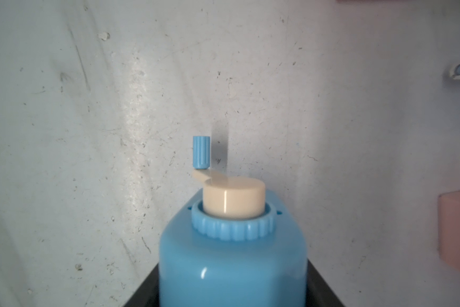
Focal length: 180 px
Q1. From fingertips to the blue pencil sharpener, what's the distance?
A) 42 mm B) 21 mm C) 82 mm D) 11 mm
A1. A

